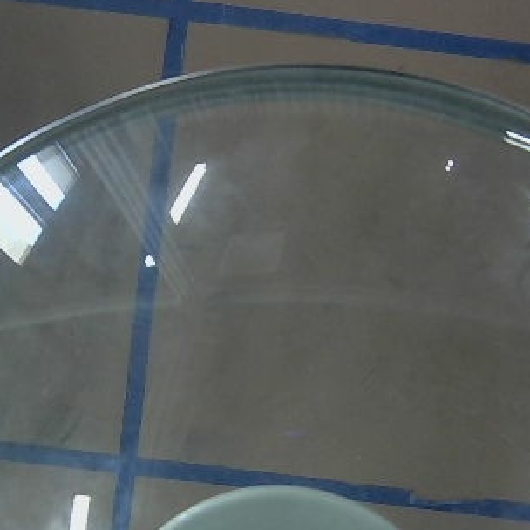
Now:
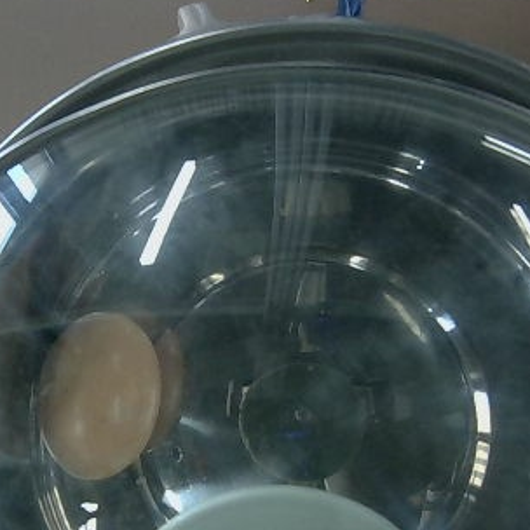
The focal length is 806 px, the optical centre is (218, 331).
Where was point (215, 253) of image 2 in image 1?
out of view
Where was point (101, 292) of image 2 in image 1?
out of view
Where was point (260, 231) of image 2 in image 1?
out of view
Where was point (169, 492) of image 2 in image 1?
out of view
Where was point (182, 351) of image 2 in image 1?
out of view
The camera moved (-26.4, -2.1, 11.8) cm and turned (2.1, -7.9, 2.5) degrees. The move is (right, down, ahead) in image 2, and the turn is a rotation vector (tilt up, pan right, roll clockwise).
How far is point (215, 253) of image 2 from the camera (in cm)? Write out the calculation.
Match in image 1: out of view, so can't triangulate
Estimated depth ≈ 25.8 cm
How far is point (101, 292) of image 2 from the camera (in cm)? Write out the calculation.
Match in image 1: out of view, so can't triangulate
Estimated depth ≈ 25.4 cm
